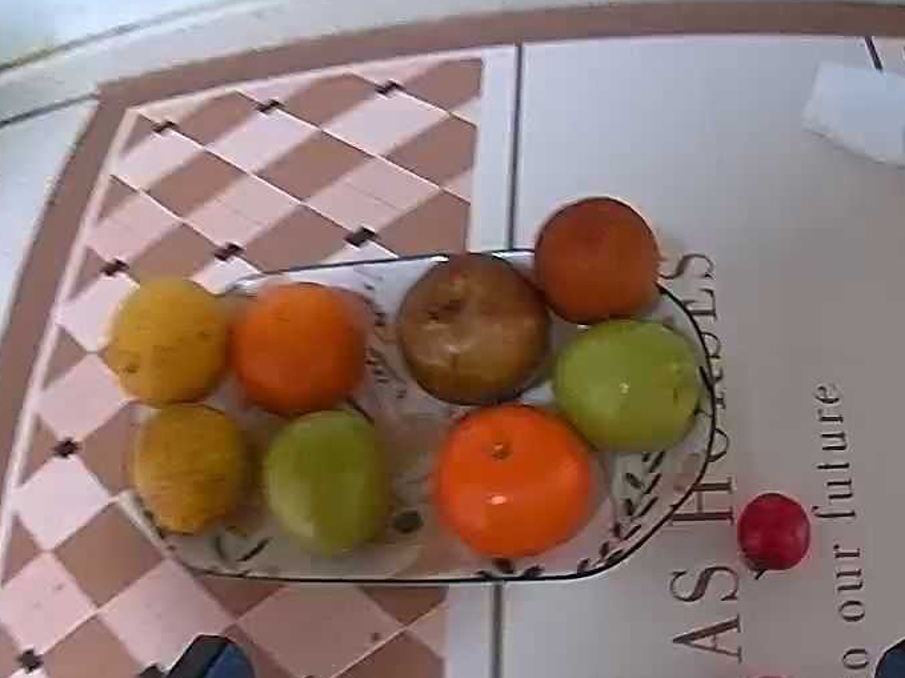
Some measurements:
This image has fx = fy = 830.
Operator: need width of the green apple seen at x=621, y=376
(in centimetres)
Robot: Something like 5.9 cm.
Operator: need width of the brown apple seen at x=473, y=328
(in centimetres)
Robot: Something like 6.2 cm.
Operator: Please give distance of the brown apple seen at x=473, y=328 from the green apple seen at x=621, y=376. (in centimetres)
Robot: About 6.2 cm apart.
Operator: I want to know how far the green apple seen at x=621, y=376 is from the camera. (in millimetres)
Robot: Roughly 316 mm.
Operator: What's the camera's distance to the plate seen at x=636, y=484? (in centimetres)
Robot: It's roughly 34.6 cm from the lens.
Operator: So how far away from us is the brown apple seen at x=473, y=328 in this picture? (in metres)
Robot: I'd say 0.327 m.
